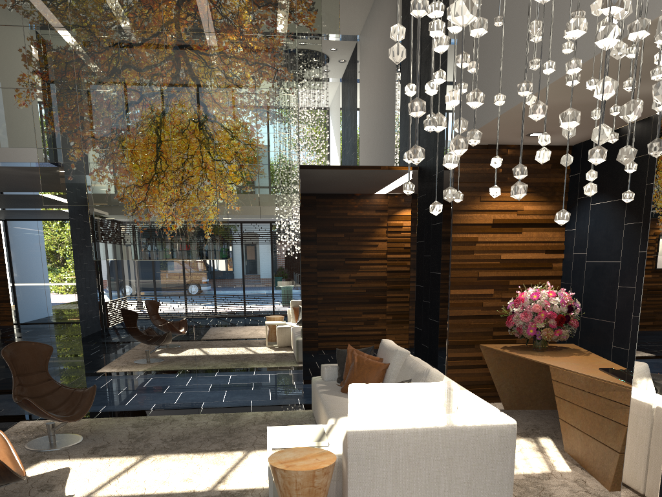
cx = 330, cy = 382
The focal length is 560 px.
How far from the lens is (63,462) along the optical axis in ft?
15.2

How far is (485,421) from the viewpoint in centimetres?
332

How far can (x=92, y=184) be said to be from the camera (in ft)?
19.3

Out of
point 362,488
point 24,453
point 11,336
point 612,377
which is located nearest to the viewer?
point 362,488

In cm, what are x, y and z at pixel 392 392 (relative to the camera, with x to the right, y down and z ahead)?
(38, 6, 343)

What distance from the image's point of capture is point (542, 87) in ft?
13.0

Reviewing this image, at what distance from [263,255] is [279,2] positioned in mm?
2697

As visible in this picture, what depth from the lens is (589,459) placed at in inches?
171

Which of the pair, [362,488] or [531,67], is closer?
[531,67]

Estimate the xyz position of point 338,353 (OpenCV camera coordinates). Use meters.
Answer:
(0.08, -0.29, 5.66)

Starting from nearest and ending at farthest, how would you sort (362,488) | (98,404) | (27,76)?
(362,488)
(27,76)
(98,404)

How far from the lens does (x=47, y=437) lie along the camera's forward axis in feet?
17.3

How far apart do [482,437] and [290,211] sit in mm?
4712

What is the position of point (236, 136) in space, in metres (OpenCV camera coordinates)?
(-1.01, -2.62, 5.95)

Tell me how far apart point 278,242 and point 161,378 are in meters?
2.32

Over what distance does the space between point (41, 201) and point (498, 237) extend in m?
8.94

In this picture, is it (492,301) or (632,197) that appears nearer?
(632,197)

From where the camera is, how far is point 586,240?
225 inches

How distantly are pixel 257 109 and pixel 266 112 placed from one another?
0.33 ft

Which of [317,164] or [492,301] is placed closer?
[492,301]

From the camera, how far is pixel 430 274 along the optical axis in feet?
22.1

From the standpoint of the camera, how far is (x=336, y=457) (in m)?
3.20

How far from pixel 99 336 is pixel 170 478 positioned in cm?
357
